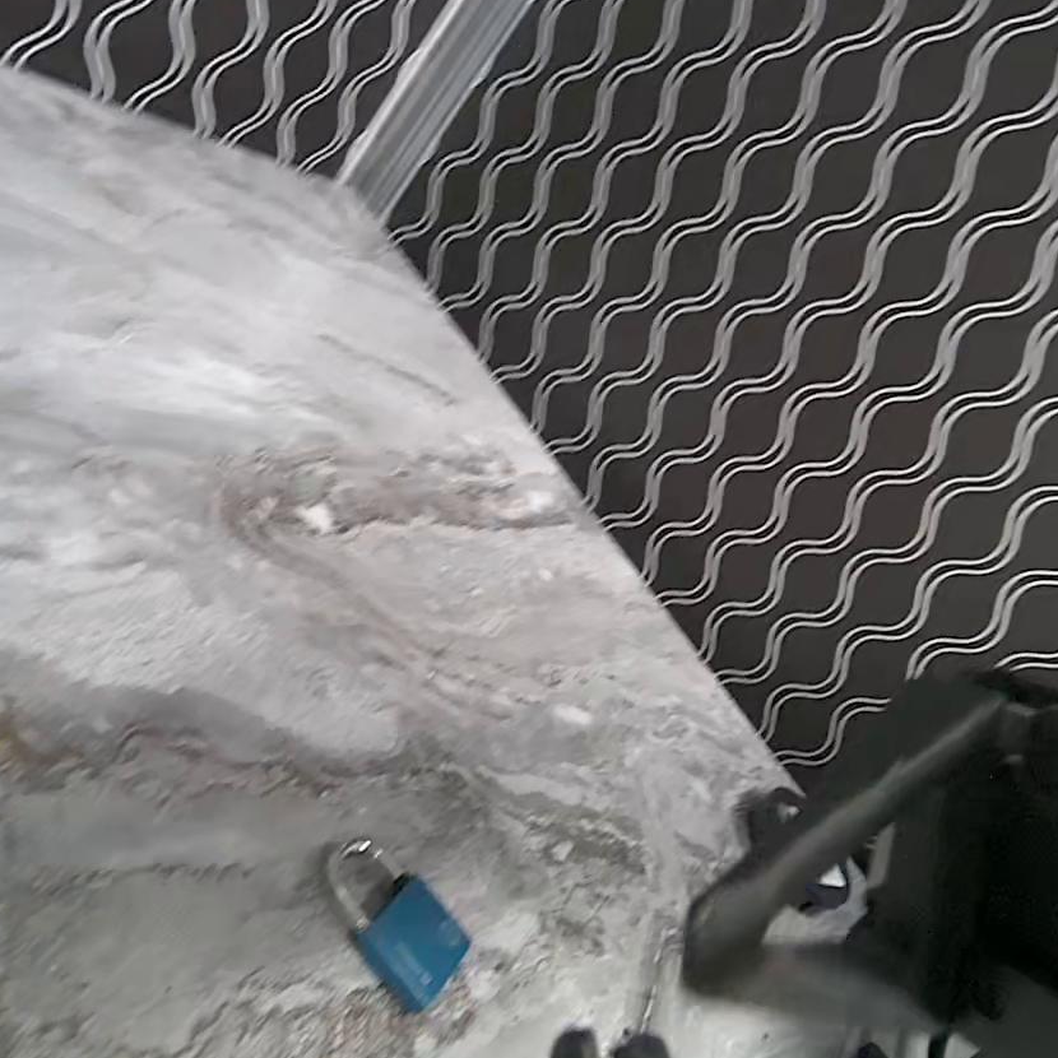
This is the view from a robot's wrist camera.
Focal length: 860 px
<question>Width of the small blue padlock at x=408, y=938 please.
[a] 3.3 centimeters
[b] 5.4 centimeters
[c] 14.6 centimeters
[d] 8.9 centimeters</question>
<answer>[a] 3.3 centimeters</answer>
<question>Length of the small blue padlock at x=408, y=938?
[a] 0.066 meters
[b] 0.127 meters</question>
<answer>[a] 0.066 meters</answer>
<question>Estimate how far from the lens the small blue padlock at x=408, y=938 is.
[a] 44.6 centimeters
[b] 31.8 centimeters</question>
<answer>[b] 31.8 centimeters</answer>
